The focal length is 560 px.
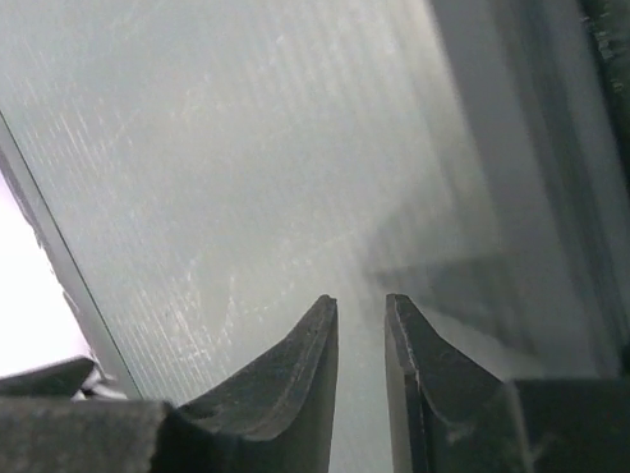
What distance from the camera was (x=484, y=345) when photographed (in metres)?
0.16

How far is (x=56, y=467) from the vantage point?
0.108 feet

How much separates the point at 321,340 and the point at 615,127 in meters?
0.16

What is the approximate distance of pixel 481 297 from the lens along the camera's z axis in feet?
0.49

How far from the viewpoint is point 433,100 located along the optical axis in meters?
0.14

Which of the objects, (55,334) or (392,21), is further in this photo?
(55,334)

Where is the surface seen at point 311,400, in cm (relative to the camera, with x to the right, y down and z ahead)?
(0.0, 2.7, 9.1)

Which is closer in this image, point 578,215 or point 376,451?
point 578,215

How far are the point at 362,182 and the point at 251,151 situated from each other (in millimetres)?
42

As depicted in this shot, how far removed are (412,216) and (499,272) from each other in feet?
0.09

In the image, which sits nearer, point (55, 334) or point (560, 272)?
point (560, 272)

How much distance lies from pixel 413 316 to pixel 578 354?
65mm

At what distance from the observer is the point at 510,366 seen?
155mm

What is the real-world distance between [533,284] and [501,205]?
0.02m

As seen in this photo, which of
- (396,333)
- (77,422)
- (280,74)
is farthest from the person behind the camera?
(280,74)

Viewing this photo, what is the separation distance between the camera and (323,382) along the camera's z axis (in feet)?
0.37

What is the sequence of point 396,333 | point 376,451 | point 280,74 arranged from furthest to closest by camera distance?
point 376,451 > point 280,74 > point 396,333

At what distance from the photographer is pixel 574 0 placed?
185mm

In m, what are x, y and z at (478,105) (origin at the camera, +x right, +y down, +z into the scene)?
(0.040, -0.032, 0.132)

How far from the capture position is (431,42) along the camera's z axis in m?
0.13

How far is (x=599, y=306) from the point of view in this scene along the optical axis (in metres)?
0.16

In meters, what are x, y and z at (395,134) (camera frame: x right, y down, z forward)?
(0.022, -0.027, 0.146)

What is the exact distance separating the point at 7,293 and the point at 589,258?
83.7cm
